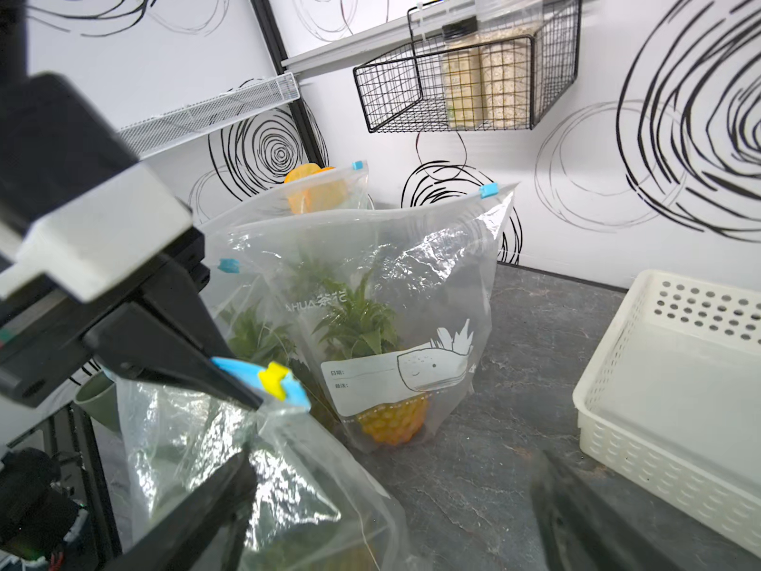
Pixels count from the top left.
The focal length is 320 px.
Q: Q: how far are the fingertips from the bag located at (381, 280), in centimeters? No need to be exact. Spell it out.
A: Twenty-one centimetres
